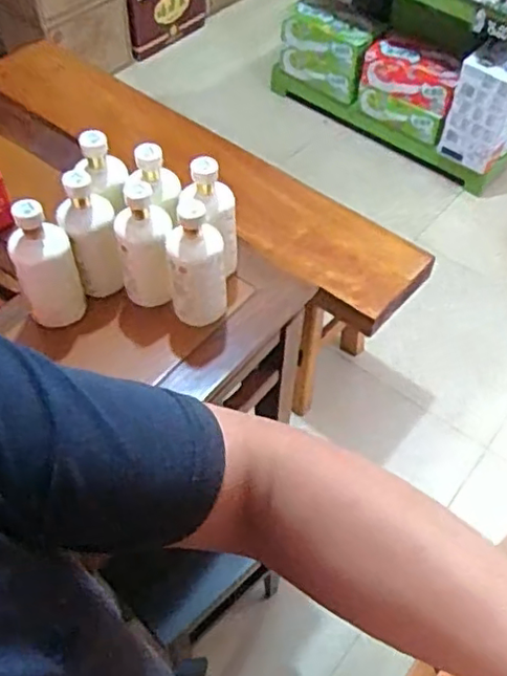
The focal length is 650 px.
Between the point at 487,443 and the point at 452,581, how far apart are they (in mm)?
1651

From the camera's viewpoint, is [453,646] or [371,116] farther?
[371,116]

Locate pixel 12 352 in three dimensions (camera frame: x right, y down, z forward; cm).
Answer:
(-10.1, 0.8, 27.9)

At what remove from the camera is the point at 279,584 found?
1.547 m

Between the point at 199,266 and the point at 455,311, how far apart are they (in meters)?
1.418

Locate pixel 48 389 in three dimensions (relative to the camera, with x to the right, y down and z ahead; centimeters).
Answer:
(-8.6, 2.3, 27.7)

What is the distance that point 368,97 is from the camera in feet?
8.662

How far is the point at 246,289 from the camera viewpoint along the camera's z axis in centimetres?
107.9

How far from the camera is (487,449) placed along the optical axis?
1790 millimetres

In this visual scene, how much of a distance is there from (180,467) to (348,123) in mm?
2673

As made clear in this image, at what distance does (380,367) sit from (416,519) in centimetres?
169.0

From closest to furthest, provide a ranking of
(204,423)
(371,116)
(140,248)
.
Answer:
(204,423) < (140,248) < (371,116)

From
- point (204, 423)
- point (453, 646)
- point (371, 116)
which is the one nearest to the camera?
point (453, 646)

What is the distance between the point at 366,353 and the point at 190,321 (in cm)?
105.0

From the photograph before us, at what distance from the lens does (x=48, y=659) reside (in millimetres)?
263

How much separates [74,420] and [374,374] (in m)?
1.749

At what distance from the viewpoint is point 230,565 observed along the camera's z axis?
3.829 feet

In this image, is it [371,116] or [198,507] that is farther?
[371,116]

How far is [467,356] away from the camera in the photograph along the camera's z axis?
6.649 feet

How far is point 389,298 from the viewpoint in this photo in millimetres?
1506

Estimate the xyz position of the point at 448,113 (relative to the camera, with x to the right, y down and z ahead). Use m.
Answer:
(0.709, -0.788, 2.409)

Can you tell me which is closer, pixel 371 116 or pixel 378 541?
pixel 378 541

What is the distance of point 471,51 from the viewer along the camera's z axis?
226.4cm
